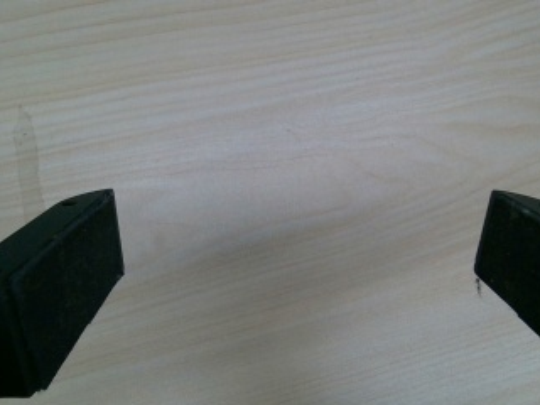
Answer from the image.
(1) How far is it from the surface at (412, 279) over to the surface at (483, 54)? In m, please. Leave out the unit.
Solution: 0.134
(2) Camera-to-surface at (412, 279) range? In m, please. Leave out the unit.
Solution: 0.173
(3) What's the distance from my viewpoint to the surface at (48, 113)? In m, please. Leave out the unit.
Solution: 0.184
(4) Give me the range from the camera to the surface at (311, 296). In m, please. Leave out the unit.
Solution: 0.169
(5) How far is the surface at (211, 159) away from the surface at (437, 375)? In m, please. Leave out the unit.
Solution: 0.145
(6) Which of these is closer to the viewer: the surface at (39, 340) or the surface at (437, 375)?
Solution: surface at (39, 340)
